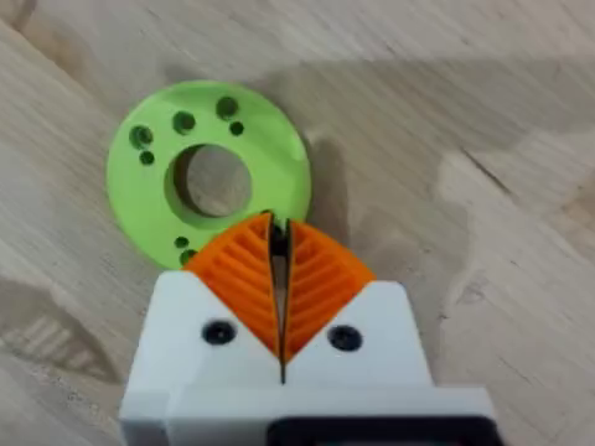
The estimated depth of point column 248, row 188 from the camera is 21.4 centimetres.
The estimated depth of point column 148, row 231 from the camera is 20.6 centimetres.
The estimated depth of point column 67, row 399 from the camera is 24.9 centimetres.
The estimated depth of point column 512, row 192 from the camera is 21.3 centimetres.
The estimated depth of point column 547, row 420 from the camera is 23.4 centimetres.
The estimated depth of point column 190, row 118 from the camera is 20.0 centimetres.
